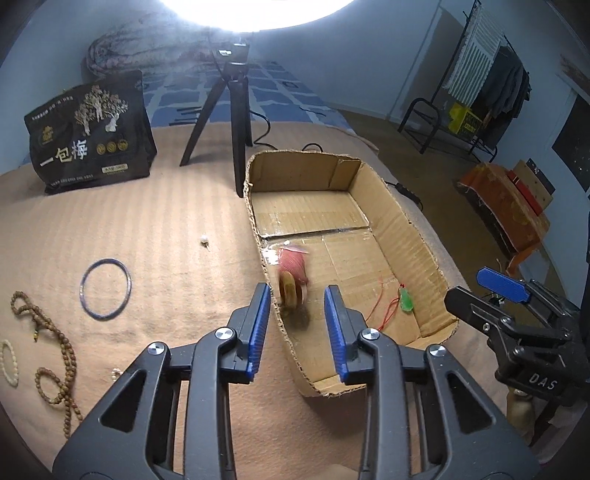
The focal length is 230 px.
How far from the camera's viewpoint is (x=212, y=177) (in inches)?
12.37

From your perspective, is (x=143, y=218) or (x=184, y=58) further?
(x=184, y=58)

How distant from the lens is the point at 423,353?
6.6 centimetres

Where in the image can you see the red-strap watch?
(292, 274)

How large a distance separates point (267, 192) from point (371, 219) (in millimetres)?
150

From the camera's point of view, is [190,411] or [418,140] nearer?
[190,411]

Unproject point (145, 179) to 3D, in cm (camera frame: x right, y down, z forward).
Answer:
(-22.5, -8.1, 28.1)

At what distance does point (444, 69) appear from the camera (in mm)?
1388

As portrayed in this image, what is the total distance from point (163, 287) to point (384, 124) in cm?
201.7

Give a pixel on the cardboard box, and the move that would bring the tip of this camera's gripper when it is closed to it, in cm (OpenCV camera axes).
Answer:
(405, 225), offset (13.5, -4.5, 12.4)

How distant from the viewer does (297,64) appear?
1272 millimetres

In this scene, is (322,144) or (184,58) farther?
(184,58)

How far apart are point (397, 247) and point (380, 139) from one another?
1.465 meters

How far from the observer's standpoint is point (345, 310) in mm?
97

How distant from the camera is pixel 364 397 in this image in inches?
6.79

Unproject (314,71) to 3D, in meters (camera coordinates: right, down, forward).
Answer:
(0.139, -1.175, 1.352)

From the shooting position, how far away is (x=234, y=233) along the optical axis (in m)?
0.261

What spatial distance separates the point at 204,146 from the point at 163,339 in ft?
1.043

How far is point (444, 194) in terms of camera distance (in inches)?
47.61
